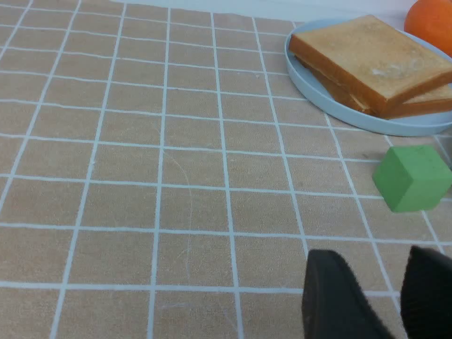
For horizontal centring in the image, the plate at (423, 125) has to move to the left.
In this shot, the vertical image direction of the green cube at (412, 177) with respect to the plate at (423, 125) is down.
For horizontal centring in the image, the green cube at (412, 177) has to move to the left.
